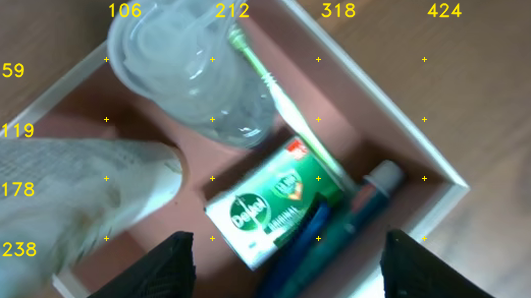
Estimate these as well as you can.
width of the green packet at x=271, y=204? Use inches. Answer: 2.0
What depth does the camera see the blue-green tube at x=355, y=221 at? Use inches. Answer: 9.3
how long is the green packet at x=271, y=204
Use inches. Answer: 3.5
